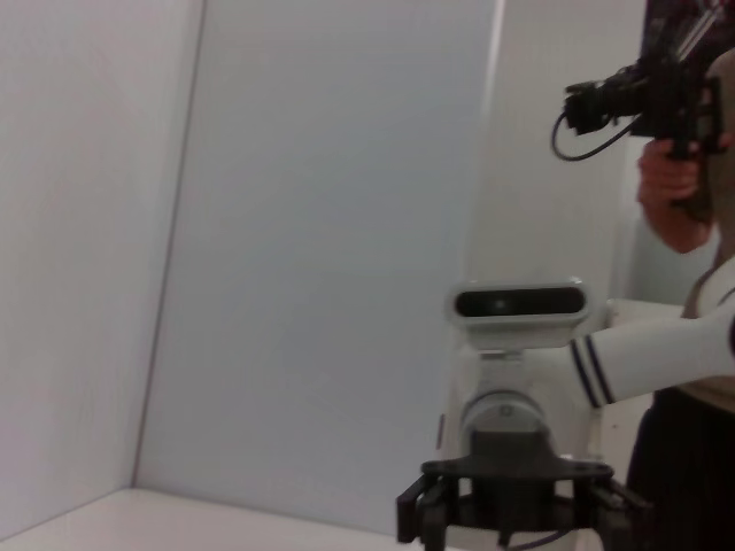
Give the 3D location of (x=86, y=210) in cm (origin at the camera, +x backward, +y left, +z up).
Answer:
(-75.3, 29.2, 7.3)

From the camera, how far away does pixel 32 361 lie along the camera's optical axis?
69.5cm

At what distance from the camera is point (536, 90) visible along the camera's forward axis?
2.12m

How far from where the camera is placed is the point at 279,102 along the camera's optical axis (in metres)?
0.92

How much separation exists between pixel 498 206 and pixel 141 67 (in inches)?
56.68

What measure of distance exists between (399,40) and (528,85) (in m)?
1.34

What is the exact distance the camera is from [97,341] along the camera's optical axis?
0.80 m

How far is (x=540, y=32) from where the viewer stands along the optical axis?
212.6cm

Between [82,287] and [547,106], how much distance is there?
66.39 inches

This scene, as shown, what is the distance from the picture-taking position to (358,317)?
889 millimetres

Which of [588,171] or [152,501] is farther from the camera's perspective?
[588,171]

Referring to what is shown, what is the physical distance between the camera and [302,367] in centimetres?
89.5

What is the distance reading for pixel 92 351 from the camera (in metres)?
0.80

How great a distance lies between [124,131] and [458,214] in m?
0.41

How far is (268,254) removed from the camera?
912 millimetres

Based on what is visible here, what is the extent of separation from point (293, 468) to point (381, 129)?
44.8cm

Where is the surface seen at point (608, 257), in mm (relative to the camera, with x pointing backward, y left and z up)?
(-2038, -718, 61)

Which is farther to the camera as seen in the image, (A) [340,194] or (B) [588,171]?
(B) [588,171]

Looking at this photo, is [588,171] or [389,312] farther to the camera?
[588,171]

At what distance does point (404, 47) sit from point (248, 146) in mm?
238

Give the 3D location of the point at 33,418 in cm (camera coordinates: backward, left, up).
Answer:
(-70.8, 32.6, -14.0)
